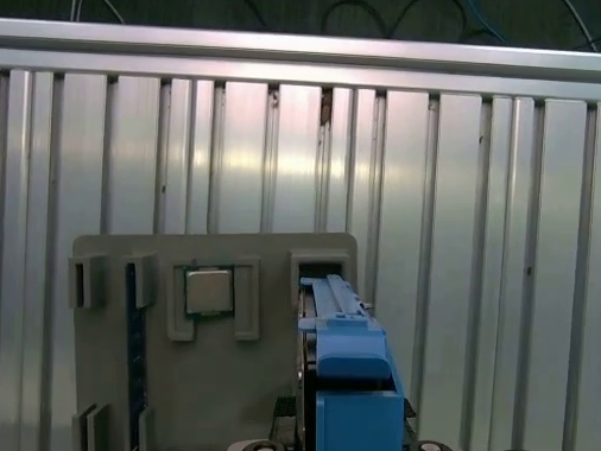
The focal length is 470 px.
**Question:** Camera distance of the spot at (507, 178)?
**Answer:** 35.3 centimetres

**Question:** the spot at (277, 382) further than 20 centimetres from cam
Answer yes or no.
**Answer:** yes

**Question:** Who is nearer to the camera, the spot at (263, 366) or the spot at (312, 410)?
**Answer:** the spot at (312, 410)

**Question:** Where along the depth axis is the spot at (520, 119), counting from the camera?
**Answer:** 35.2 centimetres

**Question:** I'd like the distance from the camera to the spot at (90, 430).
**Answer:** 32.1 centimetres

